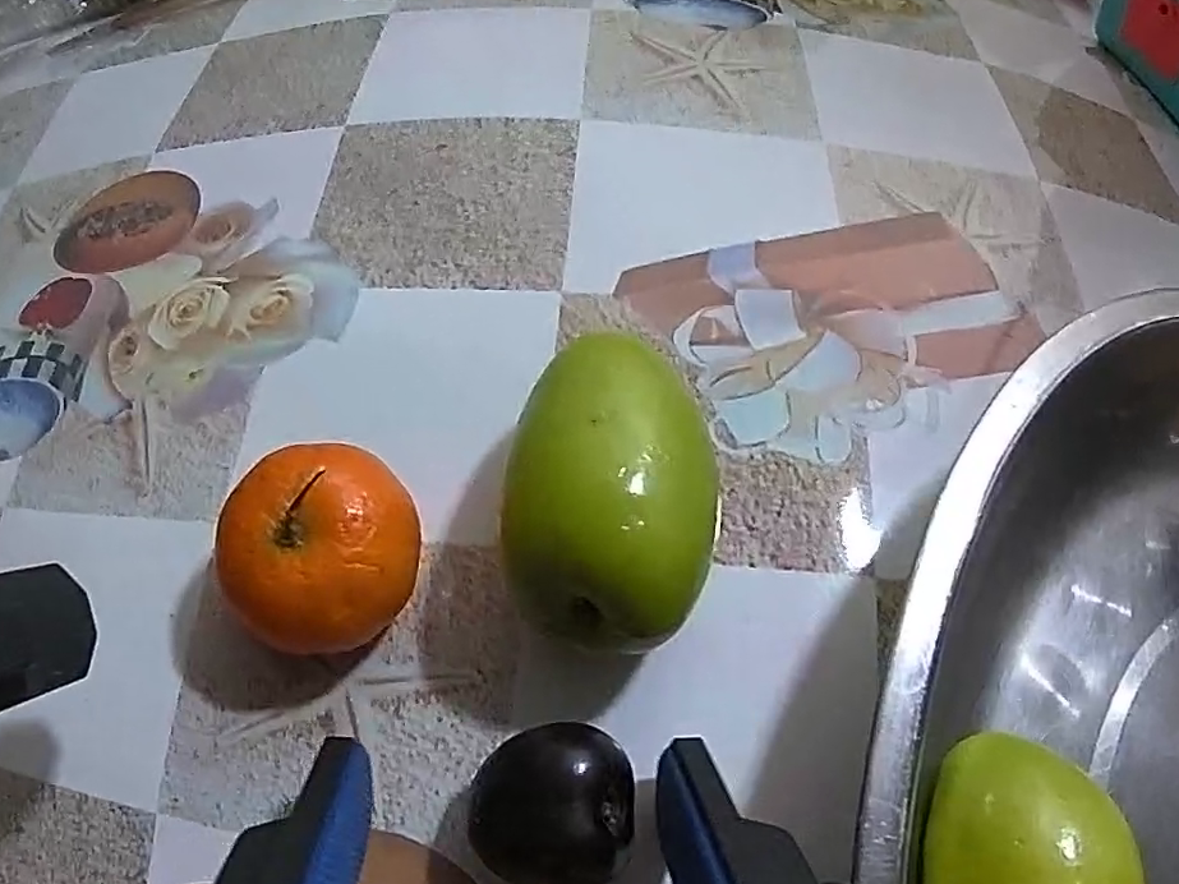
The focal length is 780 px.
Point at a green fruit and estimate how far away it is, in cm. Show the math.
Location: (612, 455)
Edges: (505, 481), (716, 500)
Apparent span = √((716 − 505)² + (500 − 481)²) = 212 px
Actual span ≈ 3.3 cm
Distance from the camera = focal length × actual span ÷ apparent span = 780 × 3.3 ÷ 212 = 12.1 cm
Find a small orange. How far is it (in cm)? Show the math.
Location: (314, 552)
Edges: (318, 445), (318, 653)
Apparent span = 653 − 445 = 208 px
Actual span ≈ 3.5 cm
Distance from the camera = focal length × actual span ÷ apparent span = 780 × 3.5 ÷ 208 = 13.1 cm
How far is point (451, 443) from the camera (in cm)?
15.8
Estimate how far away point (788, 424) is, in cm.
15.1
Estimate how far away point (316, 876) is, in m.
0.086
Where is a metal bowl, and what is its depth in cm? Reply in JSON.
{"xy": [1053, 616], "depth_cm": 12.8}
